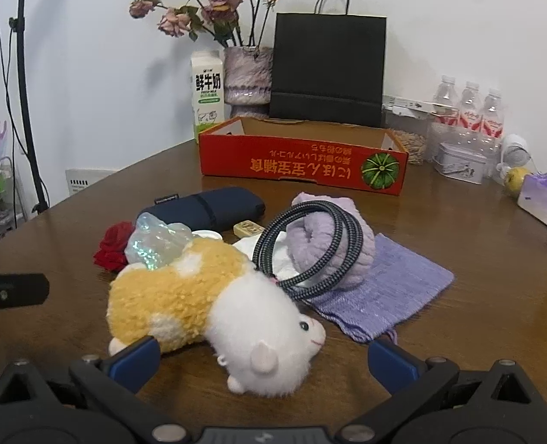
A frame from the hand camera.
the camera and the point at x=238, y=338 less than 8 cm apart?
Nope
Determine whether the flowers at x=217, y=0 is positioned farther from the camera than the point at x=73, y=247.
Yep
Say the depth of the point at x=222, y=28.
About 65.7 cm
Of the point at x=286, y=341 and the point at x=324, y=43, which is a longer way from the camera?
The point at x=324, y=43
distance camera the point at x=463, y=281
About 27.5 cm
